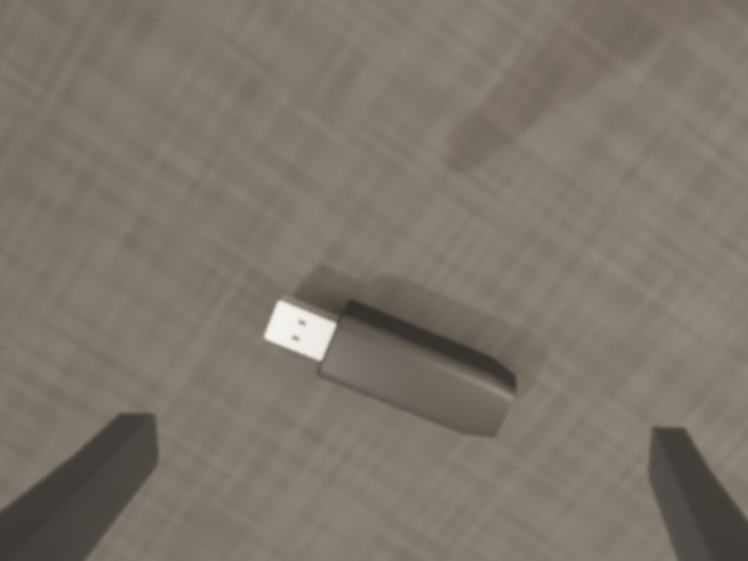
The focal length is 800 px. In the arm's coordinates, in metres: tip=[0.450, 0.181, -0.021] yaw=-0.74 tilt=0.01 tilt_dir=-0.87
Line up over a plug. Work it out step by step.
Plug: at (399, 364)
Spot straight below the gripper: (432, 299)
Error right in the image ≈ -0.005 m
Error up in the image ≈ -0.009 m
Image right, in the arm's axes = (cos(yaw), sin(yaw)) = (cos(-0.74), sin(-0.74)) = (0.738, -0.674)
Image up, in the arm's axes = (-sin(yaw), cos(yaw)) = (0.674, 0.738)
Move = error right × image right + error up × image up = -0.005 × (0.738, -0.674) + (-0.009) × (0.674, 0.738) = (-0.010, -0.003) m
Goal = tip + move = (0.450, 0.181) + (-0.010, -0.003) = (0.440, 0.178) m
Length of the move = √((-0.010)² + (-0.003)²) = 0.010 m
Lined up already (within 0.02 m)? 0.010 < 0.02, so yes
